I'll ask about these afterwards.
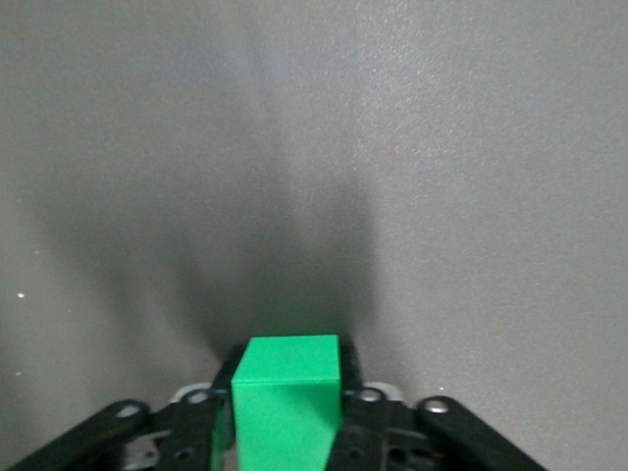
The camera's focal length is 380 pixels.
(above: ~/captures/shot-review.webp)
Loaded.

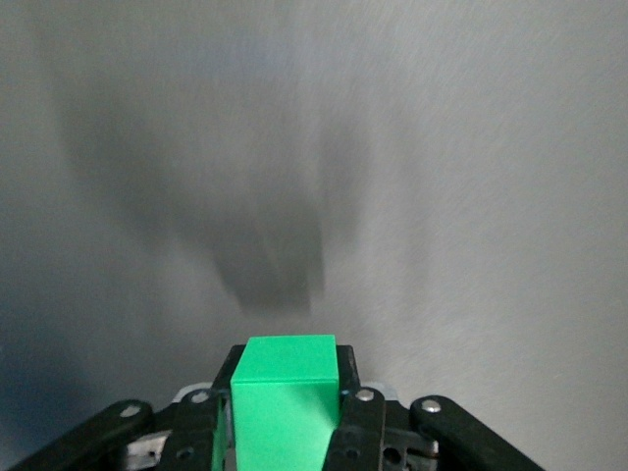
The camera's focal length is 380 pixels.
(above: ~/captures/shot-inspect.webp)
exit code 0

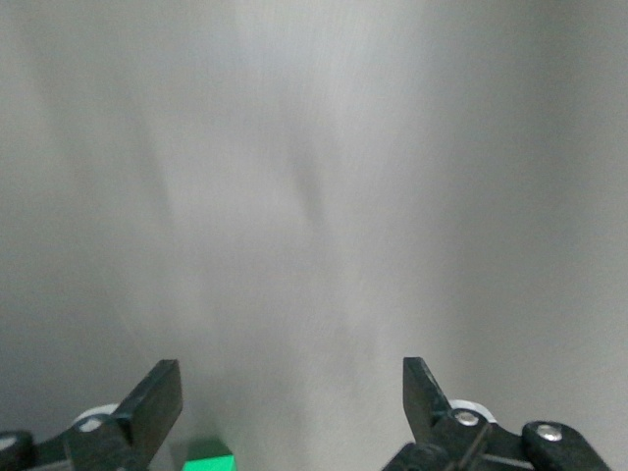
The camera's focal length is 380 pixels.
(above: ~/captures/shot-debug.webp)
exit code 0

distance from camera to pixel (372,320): 26.0 cm
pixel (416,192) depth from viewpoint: 24.4 cm
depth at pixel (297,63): 22.6 cm
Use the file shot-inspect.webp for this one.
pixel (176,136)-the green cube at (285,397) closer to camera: the green cube at (285,397)
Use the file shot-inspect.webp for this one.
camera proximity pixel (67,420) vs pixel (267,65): pixel (267,65)
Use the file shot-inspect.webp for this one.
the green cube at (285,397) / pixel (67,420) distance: 17.9 cm
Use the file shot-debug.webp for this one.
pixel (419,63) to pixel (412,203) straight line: 8.5 cm
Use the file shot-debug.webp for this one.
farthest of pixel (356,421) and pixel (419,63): pixel (356,421)
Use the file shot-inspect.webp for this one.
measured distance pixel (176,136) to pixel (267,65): 5.3 cm
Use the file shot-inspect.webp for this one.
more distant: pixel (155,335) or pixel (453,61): pixel (155,335)
